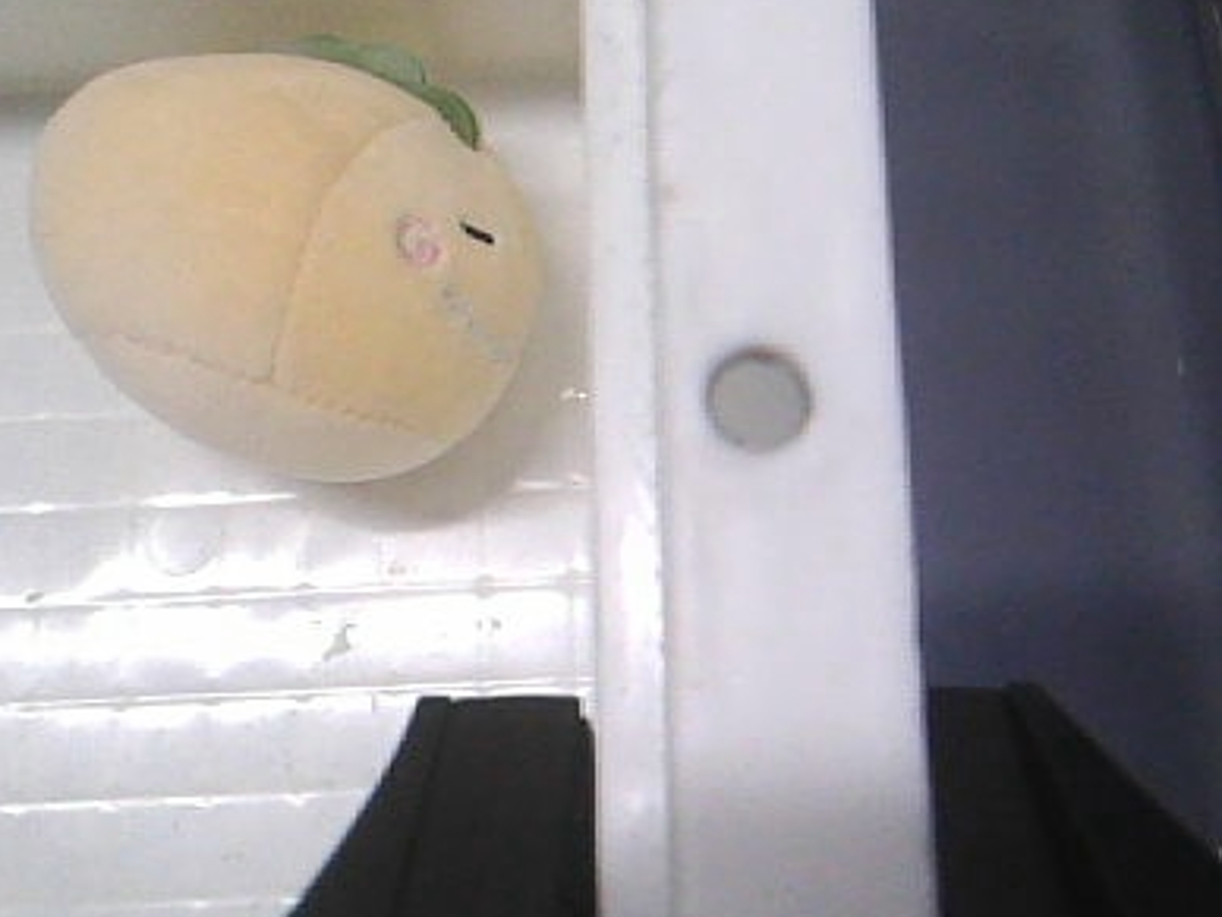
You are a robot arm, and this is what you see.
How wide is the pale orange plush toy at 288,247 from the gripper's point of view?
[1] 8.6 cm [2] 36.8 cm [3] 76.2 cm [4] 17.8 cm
1
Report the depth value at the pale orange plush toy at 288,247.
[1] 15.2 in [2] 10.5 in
2
